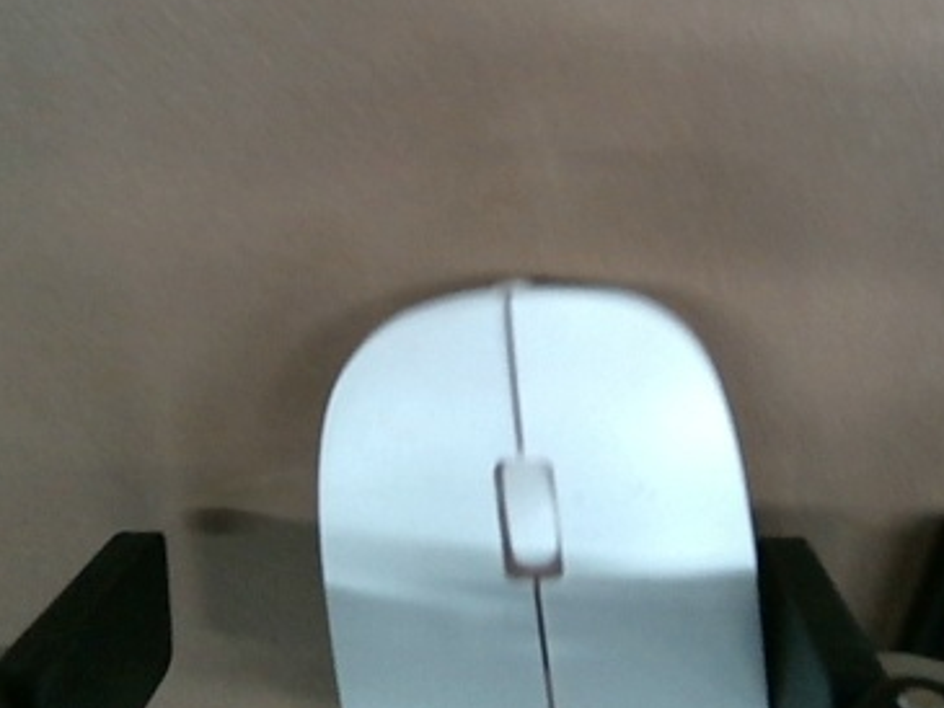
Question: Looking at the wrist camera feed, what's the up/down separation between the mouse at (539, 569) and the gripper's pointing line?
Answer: up 0.9 inches

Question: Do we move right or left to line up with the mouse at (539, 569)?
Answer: right

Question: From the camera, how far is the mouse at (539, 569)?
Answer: 4.9 inches

